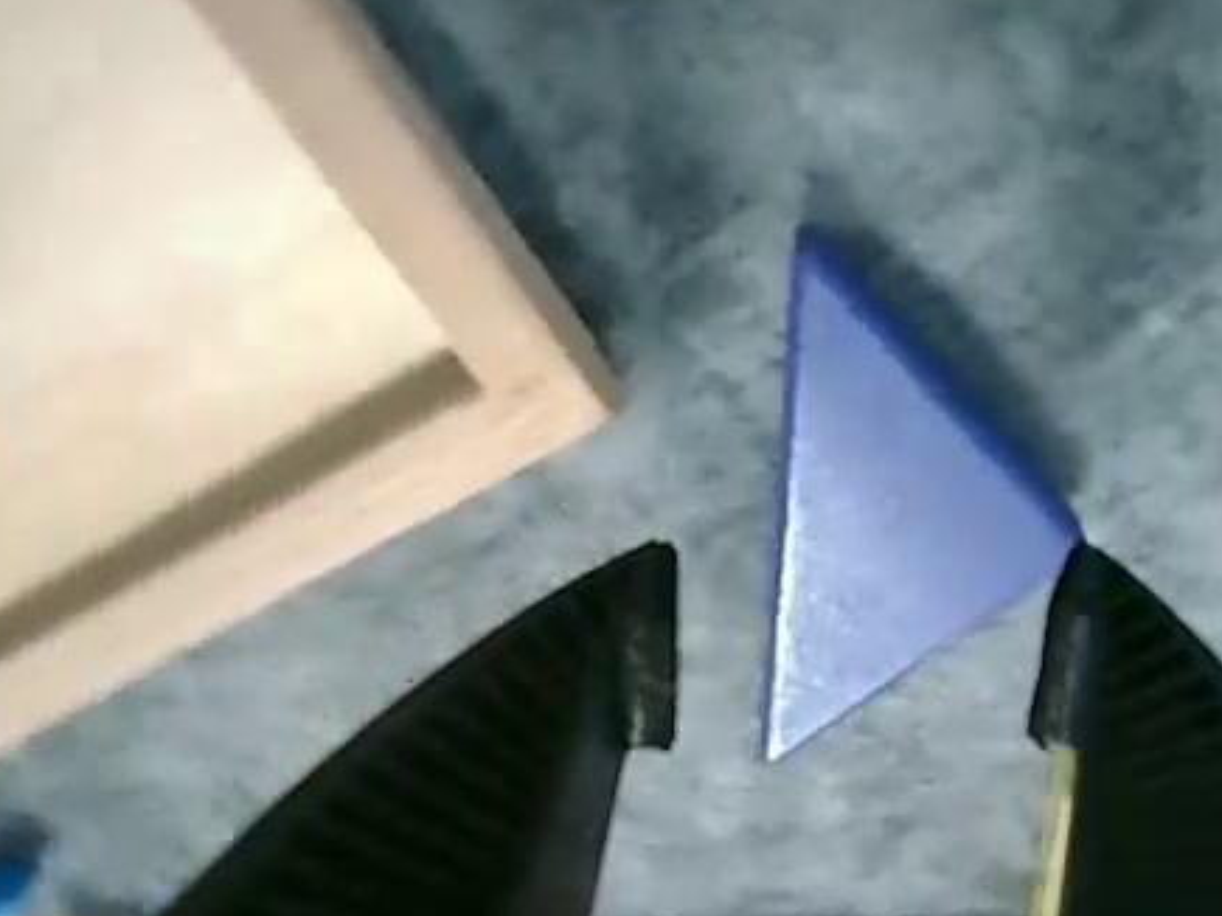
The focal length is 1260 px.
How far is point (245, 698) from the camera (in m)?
0.161
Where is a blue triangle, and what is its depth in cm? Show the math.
Pixel: (886, 504)
Endpoints: (779, 493), (1071, 511)
Size in pixels = √((1071 - 779)² + (511 - 493)²) = 293 px
True size ≈ 3.2 cm
Depth = focal length · true size / size in pixels = 1260 · 3.2 / 293 = 13.8 cm
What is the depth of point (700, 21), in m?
0.126
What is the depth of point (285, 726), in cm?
16.3
